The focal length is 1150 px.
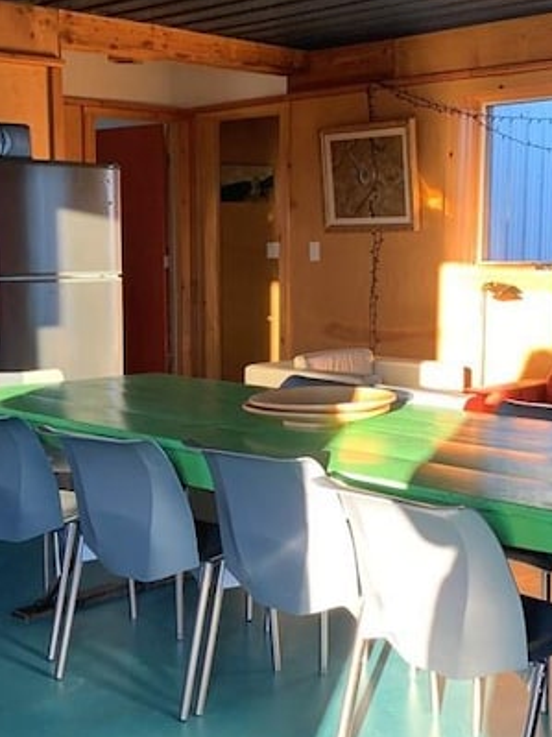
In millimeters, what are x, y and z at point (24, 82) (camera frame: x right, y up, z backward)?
(-1356, 1541, -6208)

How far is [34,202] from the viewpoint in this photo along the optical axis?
5374 mm

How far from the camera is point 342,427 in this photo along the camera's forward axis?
3411 millimetres

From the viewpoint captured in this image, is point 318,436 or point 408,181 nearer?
point 318,436

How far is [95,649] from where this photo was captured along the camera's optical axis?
361 centimetres

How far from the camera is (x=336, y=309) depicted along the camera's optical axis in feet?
24.9

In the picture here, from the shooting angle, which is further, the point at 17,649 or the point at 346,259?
the point at 346,259

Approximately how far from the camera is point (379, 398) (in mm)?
3681

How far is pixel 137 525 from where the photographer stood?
3159mm

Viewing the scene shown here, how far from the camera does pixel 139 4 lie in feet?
20.3

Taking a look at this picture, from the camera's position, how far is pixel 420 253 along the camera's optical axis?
705 cm

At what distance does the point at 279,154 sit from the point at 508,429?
4867 millimetres

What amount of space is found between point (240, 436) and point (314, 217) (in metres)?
4.59

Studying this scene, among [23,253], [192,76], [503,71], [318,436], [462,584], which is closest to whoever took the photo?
[462,584]

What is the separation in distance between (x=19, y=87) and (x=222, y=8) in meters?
1.18

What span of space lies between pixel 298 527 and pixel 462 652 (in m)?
0.55

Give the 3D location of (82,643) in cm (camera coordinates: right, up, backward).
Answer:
(-63, -89, -366)

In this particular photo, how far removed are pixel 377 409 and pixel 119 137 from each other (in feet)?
18.2

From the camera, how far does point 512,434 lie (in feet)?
10.6

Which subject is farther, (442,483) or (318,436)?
(318,436)

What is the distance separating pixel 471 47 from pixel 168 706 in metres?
4.73

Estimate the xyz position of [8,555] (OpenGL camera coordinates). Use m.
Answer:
(-1.11, -0.77, -4.71)

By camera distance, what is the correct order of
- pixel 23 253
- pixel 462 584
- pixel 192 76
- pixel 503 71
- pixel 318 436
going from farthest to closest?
1. pixel 192 76
2. pixel 503 71
3. pixel 23 253
4. pixel 318 436
5. pixel 462 584
